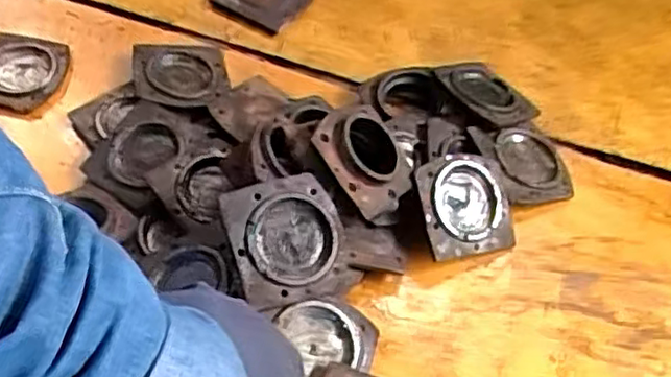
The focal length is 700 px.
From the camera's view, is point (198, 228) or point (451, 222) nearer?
point (198, 228)

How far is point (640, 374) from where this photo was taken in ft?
3.432

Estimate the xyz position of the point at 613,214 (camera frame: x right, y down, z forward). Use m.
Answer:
(0.501, 0.050, 1.311)

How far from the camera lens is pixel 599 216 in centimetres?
130.1

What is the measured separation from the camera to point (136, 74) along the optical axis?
1.441m

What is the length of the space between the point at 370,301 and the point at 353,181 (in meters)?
0.191

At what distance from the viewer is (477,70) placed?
5.548ft

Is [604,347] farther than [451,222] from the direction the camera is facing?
No

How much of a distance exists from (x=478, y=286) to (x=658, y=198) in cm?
43.4

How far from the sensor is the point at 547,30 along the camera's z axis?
199.7 centimetres

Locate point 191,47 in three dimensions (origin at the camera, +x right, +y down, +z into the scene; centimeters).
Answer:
(-33.2, -32.2, 161.9)

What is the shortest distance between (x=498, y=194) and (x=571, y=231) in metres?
0.146

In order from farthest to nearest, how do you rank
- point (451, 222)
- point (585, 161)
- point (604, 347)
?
point (585, 161)
point (451, 222)
point (604, 347)

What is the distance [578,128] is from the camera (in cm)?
150.1

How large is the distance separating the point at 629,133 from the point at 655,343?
21.24 inches

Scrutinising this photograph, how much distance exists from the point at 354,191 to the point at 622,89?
37.26 inches

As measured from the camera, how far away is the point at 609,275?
119.3 cm

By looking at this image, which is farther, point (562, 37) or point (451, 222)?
point (562, 37)

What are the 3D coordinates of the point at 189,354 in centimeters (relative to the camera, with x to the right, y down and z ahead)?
(-6.7, 7.6, 31.4)

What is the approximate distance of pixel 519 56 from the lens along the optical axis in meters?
1.902

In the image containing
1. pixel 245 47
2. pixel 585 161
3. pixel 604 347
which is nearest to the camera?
pixel 604 347

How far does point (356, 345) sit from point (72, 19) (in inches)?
45.60

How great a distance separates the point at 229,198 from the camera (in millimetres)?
991
